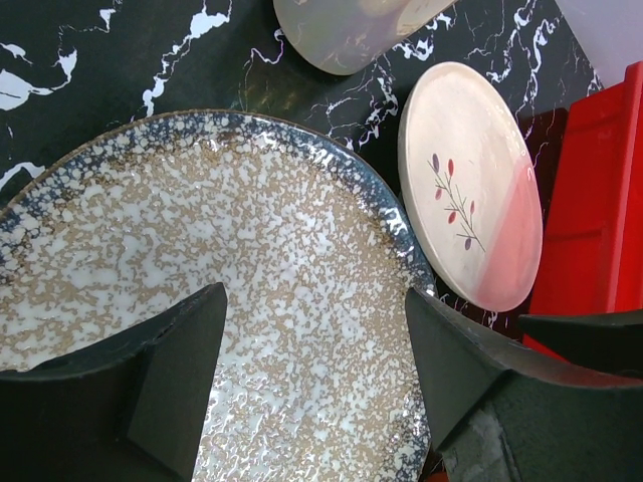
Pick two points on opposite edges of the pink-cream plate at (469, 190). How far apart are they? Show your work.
True size ≈ 20.2 cm
Edge pixels: (441, 63), (496, 310)
Size in the image = √((496 − 441)² + (310 − 63)²) = 253 px
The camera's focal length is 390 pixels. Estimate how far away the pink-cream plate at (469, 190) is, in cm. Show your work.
Depth = focal length × true size / size in the image = 390 × 20.2 / 253 = 31.1 cm
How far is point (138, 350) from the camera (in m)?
0.08
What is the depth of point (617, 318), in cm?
22.9
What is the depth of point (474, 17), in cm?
38.6
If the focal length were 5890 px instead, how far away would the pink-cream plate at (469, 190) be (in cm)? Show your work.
Depth = focal length × true size / size in the image = 5890 × 20.2 / 253 = 470.3 cm
